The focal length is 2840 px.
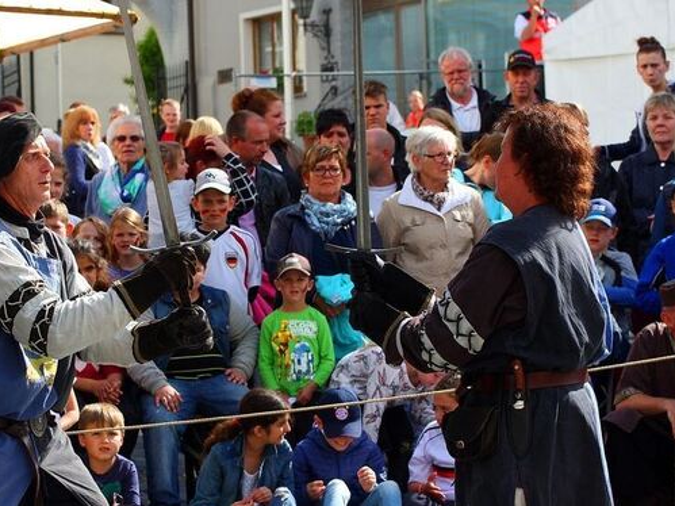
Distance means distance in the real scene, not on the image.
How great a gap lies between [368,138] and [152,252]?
740 cm

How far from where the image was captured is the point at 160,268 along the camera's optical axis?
302 inches

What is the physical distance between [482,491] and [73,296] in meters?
1.37

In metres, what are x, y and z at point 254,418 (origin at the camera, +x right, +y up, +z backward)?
(-0.36, -0.72, -12.40)

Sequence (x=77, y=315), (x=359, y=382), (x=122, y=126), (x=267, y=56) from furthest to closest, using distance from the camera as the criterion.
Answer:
(x=267, y=56) > (x=122, y=126) > (x=359, y=382) > (x=77, y=315)

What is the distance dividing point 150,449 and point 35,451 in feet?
16.7

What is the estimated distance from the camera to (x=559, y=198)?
26.2 feet

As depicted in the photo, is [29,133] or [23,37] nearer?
[29,133]

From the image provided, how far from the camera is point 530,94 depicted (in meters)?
17.2

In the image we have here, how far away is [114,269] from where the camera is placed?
14.2m

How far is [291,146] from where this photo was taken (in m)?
16.8

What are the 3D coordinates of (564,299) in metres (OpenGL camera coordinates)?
(0.62, -0.13, -7.78)

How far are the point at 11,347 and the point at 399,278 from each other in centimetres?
124

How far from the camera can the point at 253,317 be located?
14.1 meters

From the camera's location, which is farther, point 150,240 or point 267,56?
point 267,56

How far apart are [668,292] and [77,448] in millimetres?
2729

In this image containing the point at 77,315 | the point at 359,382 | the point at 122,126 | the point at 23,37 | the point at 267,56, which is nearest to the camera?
the point at 77,315

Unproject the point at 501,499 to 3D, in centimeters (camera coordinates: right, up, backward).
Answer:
(46, -69, -797)

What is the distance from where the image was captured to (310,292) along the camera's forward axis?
547 inches

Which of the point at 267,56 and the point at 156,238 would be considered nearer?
the point at 156,238

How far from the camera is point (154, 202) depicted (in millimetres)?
14908

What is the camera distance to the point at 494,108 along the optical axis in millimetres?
17675

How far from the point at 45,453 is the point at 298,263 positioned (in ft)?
17.7
